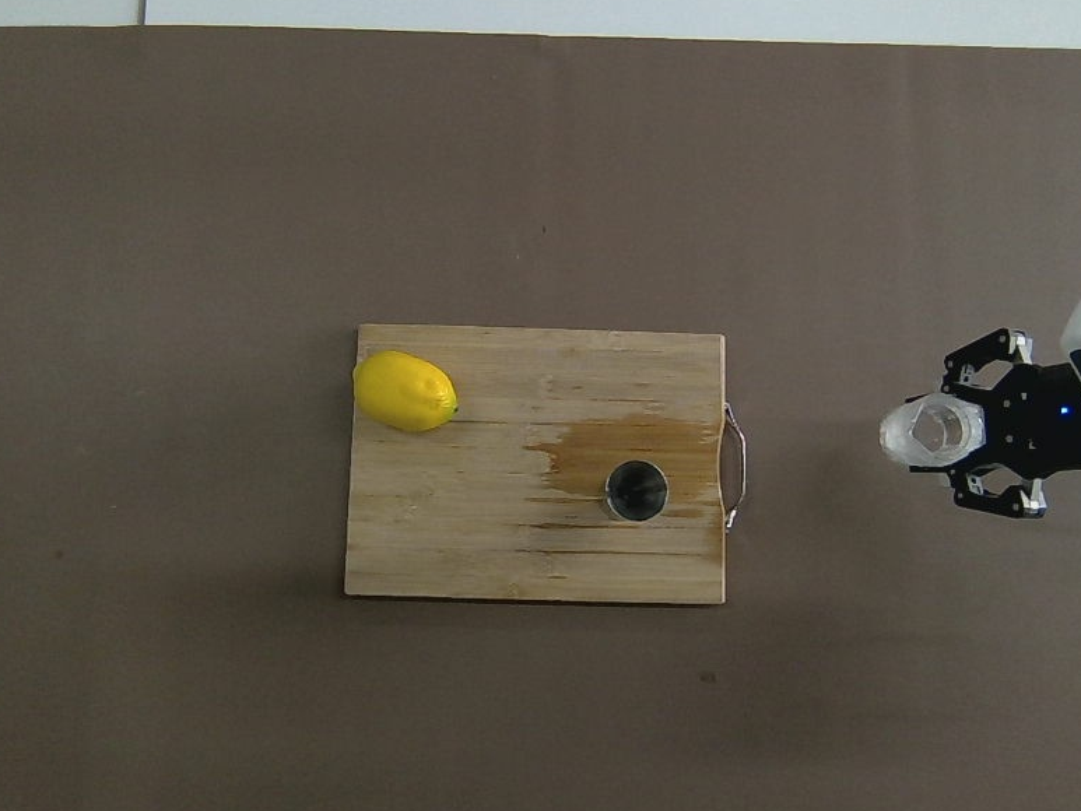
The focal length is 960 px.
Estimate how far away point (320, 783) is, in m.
0.829
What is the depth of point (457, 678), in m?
0.850
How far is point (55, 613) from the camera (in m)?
0.845
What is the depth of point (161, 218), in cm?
89.4
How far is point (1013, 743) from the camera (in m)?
0.847
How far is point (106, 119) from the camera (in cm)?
91.9
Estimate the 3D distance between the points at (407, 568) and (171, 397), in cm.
26.9
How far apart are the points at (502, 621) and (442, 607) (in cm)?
5.5
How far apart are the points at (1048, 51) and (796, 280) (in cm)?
34.4
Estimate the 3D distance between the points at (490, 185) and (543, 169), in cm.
5.3
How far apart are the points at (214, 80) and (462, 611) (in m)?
0.560
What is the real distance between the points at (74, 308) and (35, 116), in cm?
19.8
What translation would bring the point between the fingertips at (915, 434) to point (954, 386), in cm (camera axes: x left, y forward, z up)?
-1.3, -4.5, 3.9
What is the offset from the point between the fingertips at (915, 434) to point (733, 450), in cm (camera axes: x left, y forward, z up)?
13.5, 7.7, -1.8
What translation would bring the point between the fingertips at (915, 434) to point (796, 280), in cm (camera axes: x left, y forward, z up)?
7.1, 10.5, 14.1
